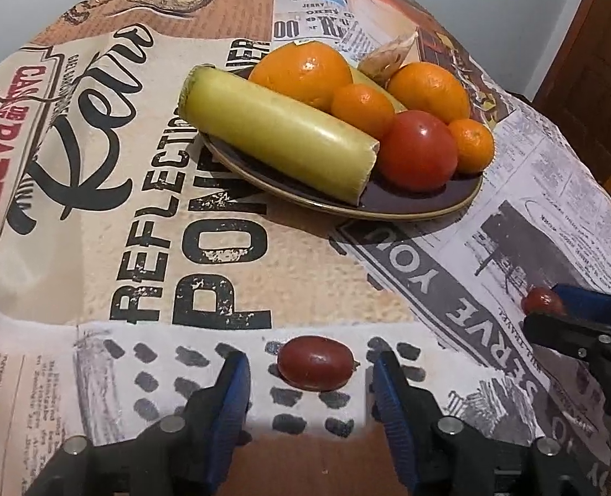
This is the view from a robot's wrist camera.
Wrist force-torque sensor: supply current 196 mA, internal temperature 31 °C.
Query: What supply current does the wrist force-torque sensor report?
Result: It reports 196 mA.
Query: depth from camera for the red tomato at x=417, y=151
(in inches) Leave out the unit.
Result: 6.7
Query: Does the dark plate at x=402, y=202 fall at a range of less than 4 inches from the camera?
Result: no
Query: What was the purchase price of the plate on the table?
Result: The photo cannot show that.
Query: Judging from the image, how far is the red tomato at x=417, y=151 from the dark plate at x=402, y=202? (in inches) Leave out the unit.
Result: 1.2
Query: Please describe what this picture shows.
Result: A black gripper is positioned over a table covered with a newspaper-style print, with a small dark red fruit between its fingers and a plate of produce behind it.
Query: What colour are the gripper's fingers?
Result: The gripper's fingers are black.
